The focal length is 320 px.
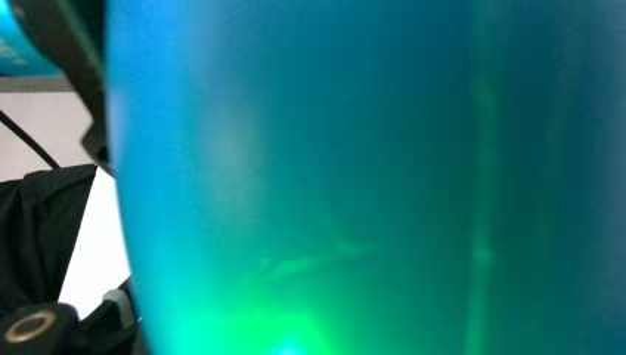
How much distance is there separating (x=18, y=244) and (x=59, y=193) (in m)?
0.07

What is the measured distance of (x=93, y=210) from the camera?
0.25m

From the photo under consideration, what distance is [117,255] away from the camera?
9.03 inches

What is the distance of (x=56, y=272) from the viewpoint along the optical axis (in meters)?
0.34

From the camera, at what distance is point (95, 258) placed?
0.750 feet

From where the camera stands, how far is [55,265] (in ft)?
1.12

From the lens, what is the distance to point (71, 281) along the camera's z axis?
22.1 cm

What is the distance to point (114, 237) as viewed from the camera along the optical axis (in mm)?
235

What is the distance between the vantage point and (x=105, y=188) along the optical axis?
255 mm

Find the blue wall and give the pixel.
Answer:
[355,178]

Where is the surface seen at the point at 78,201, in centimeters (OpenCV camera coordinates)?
(-27.6, 2.9, 37.7)

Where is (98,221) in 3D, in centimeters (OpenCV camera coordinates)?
(-16.3, 3.3, 24.2)
